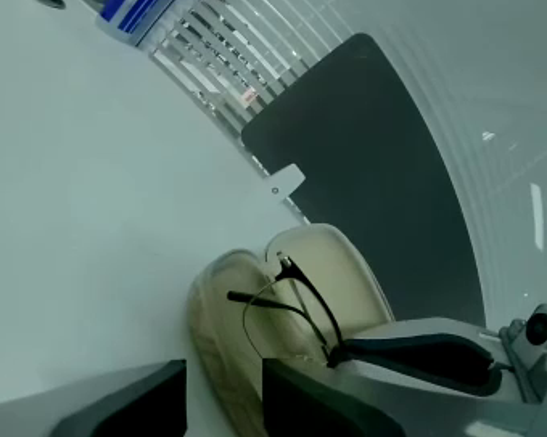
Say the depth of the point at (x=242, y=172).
Around 344 mm.
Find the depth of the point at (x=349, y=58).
Looks like 313 mm.
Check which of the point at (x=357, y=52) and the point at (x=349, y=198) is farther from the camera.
The point at (x=349, y=198).
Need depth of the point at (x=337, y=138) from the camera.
About 364 mm.
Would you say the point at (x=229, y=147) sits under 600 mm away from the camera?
Yes
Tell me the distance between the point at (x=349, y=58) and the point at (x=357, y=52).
approx 15 mm
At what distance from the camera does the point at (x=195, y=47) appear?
The camera is 343 mm from the point at (x=195, y=47).
